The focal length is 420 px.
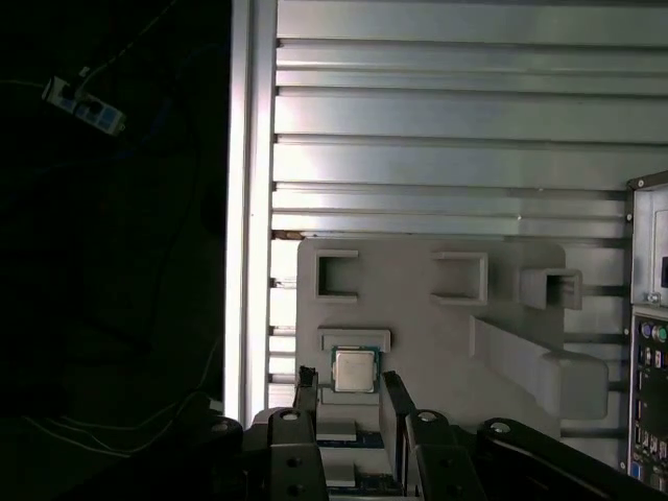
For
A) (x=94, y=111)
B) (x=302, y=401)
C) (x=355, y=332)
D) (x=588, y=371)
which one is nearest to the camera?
(x=302, y=401)

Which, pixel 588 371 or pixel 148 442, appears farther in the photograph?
pixel 148 442

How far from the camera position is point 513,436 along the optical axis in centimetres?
10.2

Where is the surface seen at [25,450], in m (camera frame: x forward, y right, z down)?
(1.215, -0.910, 0.570)

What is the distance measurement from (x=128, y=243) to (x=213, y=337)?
0.367m

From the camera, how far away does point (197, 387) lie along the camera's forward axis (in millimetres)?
1194

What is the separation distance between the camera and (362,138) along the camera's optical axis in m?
0.342

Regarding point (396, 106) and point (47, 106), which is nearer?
point (396, 106)

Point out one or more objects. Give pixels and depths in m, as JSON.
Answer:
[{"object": "grey fixture", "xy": [418, 325], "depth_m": 0.335}, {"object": "cpu", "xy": [355, 371], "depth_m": 0.323}, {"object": "ribbed table", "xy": [418, 116], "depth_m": 0.340}]

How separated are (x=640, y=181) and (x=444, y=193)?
0.499 ft

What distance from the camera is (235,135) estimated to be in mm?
342

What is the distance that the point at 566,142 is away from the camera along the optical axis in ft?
1.108

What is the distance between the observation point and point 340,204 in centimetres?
34.3

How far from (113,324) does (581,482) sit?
4.323ft

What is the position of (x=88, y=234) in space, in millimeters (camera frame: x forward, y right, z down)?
(1196, -710, -70)

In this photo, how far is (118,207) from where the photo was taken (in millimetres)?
1194

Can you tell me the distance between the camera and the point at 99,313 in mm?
1198

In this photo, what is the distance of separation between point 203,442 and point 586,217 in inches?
13.79
